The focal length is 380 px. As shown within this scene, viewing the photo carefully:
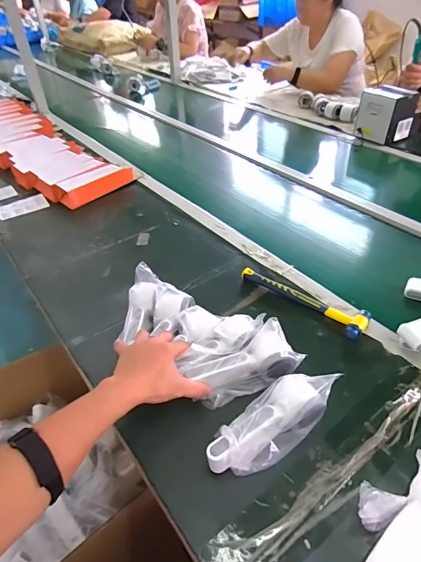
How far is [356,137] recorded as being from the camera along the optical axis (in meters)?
1.26

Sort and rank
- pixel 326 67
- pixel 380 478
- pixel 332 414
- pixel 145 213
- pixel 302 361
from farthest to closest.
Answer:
pixel 326 67, pixel 145 213, pixel 302 361, pixel 332 414, pixel 380 478

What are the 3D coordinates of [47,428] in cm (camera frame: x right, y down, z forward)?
(-17.6, 15.9, 41.0)

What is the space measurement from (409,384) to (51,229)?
813 millimetres

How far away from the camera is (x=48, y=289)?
2.501 feet

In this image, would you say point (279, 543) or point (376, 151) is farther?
point (376, 151)

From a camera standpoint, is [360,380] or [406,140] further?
[406,140]

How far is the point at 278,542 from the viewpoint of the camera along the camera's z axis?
414mm

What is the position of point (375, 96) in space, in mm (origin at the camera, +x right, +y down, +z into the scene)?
(508, -567, 1168)

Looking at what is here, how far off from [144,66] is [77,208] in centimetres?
174.7

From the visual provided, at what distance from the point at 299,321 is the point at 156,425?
0.968 ft

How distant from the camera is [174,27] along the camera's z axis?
5.889 feet

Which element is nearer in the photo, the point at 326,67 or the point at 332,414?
the point at 332,414

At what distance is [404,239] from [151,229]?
769mm

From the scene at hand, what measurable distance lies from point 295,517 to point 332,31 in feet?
6.06

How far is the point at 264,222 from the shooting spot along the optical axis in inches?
56.06

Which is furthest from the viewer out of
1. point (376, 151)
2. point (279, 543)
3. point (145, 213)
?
point (376, 151)

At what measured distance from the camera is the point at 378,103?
3.831ft

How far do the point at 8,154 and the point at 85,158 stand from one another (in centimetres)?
24.7

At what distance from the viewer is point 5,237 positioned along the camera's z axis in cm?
93.9

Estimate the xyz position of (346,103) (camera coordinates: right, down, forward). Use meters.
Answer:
(0.498, -0.649, 1.388)

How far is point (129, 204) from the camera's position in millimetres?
1032

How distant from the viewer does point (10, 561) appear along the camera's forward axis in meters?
0.65
